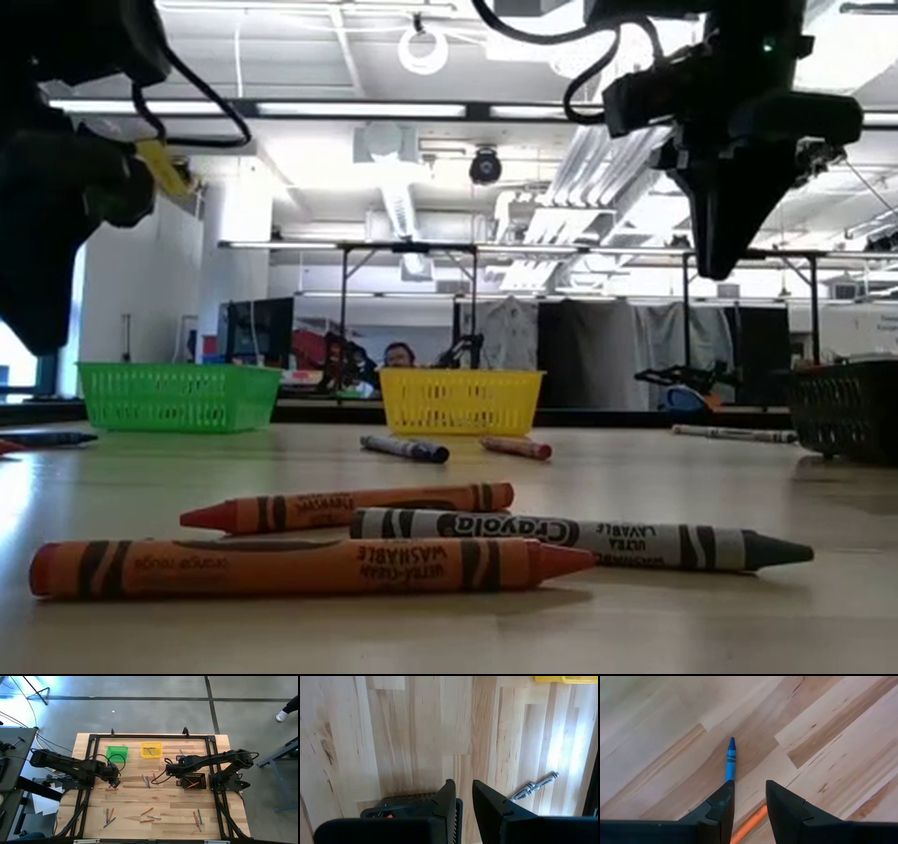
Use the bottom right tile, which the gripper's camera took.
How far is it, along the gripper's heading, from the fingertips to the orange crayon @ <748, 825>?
Approx. 4.4 centimetres
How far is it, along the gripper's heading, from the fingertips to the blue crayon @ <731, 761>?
Approx. 5.3 centimetres
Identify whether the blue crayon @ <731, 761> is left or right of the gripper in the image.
Left
